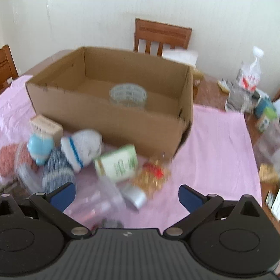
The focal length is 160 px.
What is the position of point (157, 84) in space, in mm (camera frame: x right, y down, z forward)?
(48, -144, 400)

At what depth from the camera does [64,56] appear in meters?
0.308

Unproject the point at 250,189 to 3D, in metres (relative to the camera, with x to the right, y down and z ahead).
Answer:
(0.227, 0.095, 0.258)

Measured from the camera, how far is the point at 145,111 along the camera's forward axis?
205 mm

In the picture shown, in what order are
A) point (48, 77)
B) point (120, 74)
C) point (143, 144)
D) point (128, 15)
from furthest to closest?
point (128, 15)
point (120, 74)
point (48, 77)
point (143, 144)

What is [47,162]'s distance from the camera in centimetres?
20.9

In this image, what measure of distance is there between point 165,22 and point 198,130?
0.965 metres

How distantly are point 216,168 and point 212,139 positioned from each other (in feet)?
0.255

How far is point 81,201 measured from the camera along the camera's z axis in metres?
0.186

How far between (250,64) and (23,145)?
540 millimetres

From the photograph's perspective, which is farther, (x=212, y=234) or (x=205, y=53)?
(x=205, y=53)

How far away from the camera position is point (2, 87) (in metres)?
0.475

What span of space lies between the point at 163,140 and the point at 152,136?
1.8cm

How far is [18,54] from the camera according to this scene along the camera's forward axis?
1.220m

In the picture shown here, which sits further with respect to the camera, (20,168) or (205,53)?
(205,53)

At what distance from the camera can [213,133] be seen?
351 millimetres

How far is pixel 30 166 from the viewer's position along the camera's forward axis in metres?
0.214
